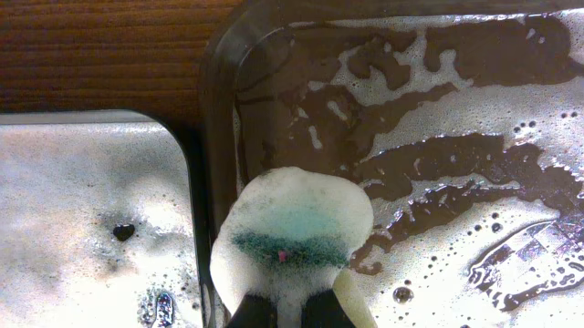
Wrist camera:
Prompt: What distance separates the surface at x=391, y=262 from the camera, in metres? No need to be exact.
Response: approx. 0.16 metres

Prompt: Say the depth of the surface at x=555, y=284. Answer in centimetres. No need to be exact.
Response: approx. 16 centimetres

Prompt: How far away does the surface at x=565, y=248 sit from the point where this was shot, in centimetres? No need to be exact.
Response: approx. 16 centimetres

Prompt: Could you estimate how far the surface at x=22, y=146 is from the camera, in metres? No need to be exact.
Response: approx. 0.16 metres

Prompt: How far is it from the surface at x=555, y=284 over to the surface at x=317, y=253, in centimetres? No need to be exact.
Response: approx. 16 centimetres

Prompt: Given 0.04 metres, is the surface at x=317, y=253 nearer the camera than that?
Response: no

